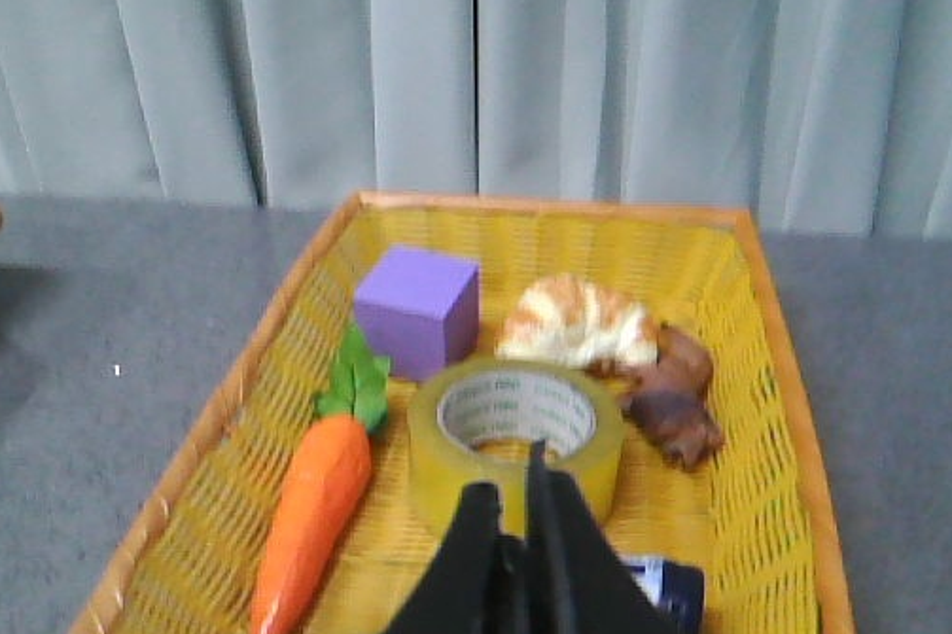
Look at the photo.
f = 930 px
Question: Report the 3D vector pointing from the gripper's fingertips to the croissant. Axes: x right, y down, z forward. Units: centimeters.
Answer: (4.1, -1.5, 44.1)

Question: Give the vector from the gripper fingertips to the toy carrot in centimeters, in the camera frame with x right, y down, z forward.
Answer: (-9.4, 7.3, 32.5)

